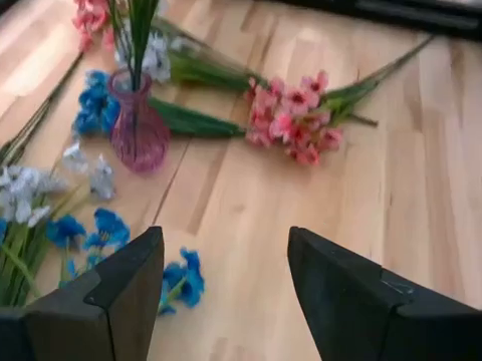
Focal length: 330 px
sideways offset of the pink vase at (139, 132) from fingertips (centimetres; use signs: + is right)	-6.6
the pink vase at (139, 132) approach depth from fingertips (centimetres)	20.8
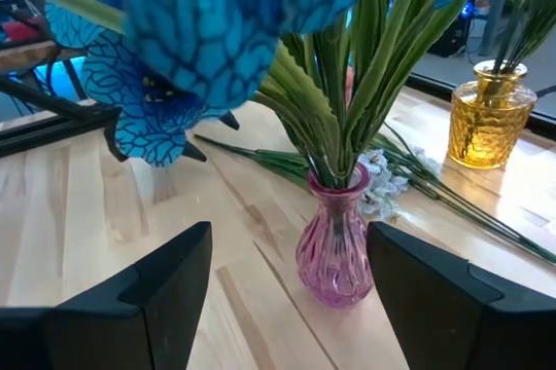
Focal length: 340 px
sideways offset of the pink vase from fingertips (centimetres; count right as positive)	3.3
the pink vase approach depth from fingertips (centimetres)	9.0
